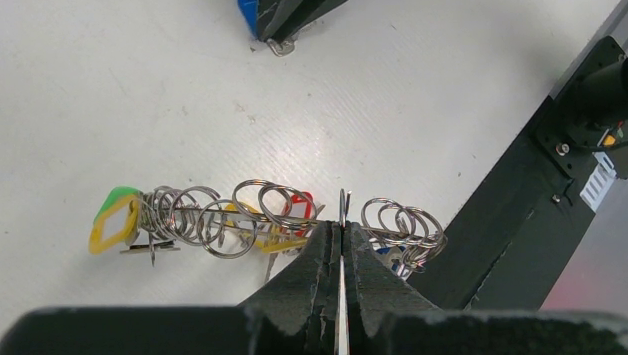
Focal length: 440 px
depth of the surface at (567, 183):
0.448 m.
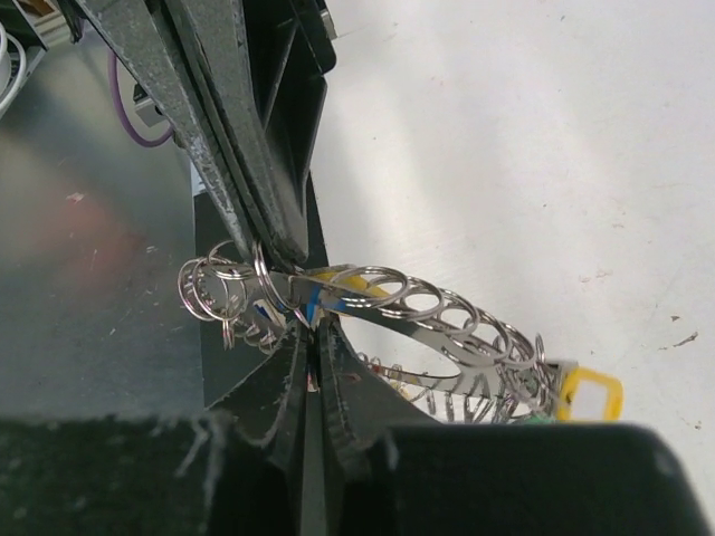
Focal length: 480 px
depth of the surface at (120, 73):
0.603 m.
